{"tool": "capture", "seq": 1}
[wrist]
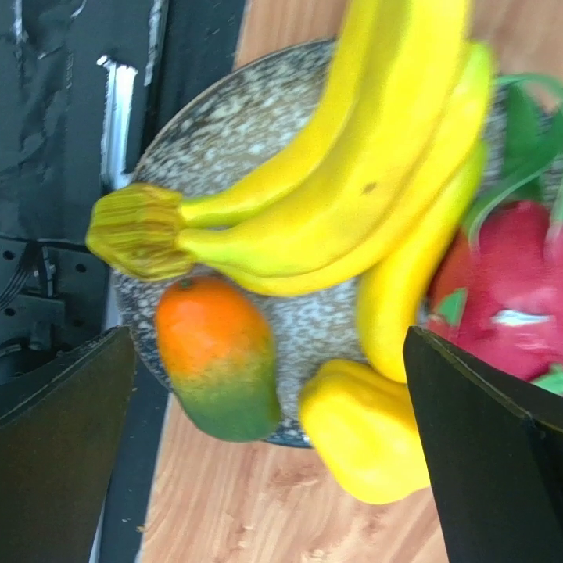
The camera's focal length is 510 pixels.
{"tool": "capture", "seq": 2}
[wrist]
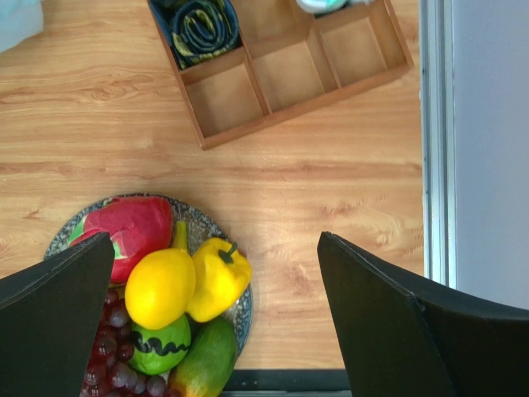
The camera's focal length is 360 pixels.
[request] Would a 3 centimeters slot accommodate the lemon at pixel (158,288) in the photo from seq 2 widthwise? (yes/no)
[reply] no
